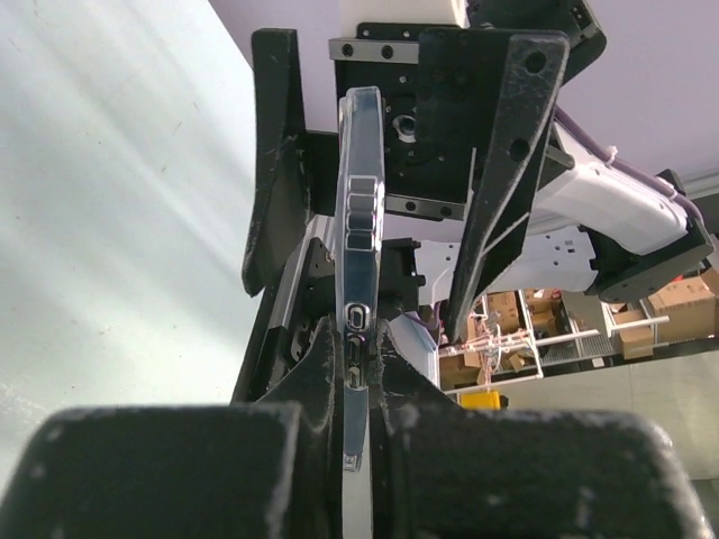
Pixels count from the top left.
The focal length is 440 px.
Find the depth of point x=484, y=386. ~3600 millimetres
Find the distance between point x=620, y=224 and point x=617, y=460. ~424 millimetres
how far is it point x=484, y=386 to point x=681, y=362 ~1632 millimetres
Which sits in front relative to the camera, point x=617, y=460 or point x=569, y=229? point x=617, y=460
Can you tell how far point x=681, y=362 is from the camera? ~3575 millimetres
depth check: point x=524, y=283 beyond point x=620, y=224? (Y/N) Y
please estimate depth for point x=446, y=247 ~506 millimetres
